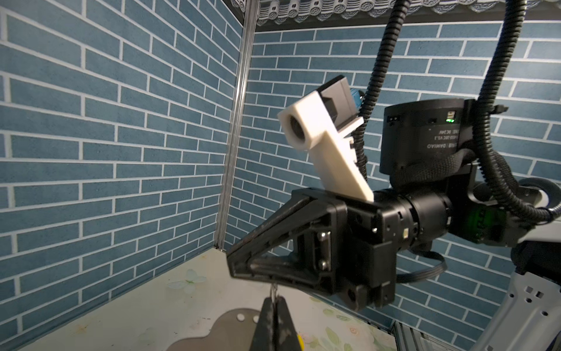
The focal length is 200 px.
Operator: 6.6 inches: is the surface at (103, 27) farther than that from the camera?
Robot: yes
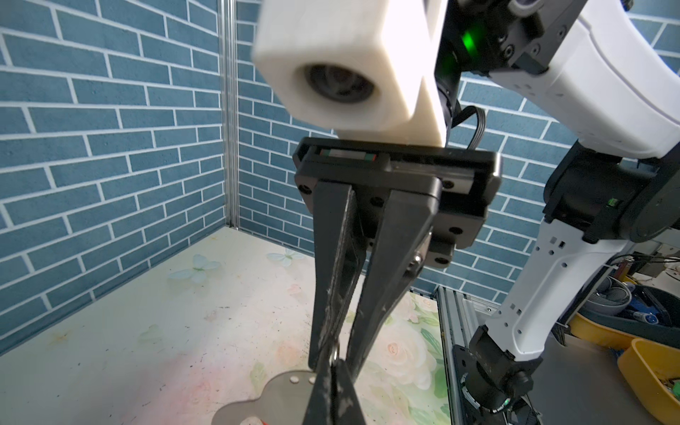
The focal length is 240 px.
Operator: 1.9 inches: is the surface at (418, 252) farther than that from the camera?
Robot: yes
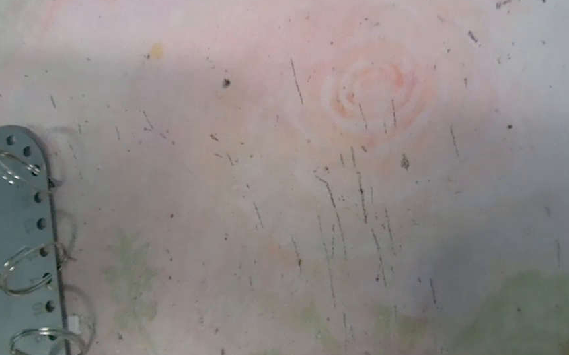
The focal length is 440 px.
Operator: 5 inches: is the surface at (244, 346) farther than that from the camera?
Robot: yes
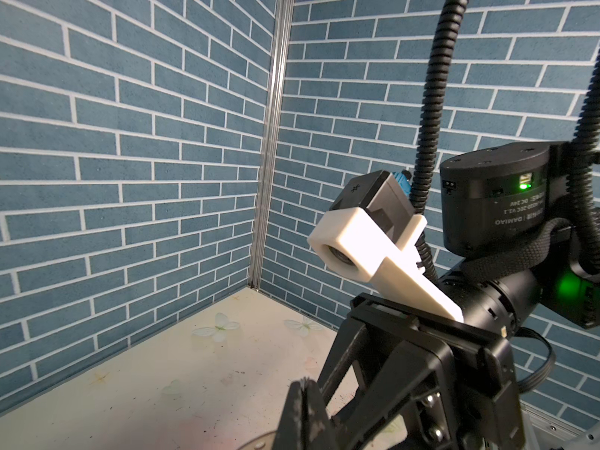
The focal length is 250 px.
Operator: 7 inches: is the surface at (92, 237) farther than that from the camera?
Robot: yes
